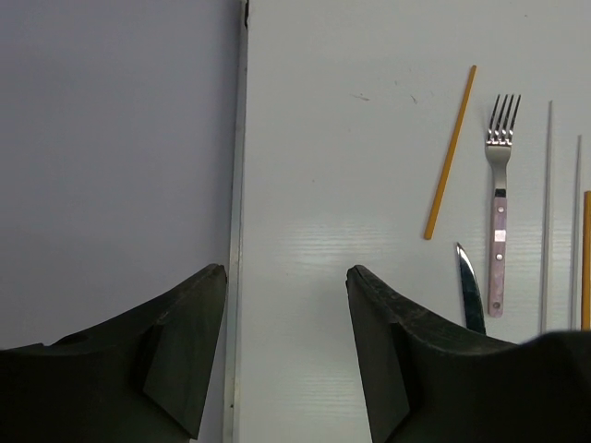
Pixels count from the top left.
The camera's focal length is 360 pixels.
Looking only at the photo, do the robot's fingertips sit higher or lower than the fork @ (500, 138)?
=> lower
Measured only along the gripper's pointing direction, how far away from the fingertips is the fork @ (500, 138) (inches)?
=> about 8.4 in
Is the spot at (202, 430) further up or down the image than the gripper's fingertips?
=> down
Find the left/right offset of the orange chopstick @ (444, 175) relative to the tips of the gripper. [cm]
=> right 15.5 cm
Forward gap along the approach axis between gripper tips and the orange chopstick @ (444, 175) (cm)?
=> about 18.7 cm
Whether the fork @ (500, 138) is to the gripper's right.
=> yes
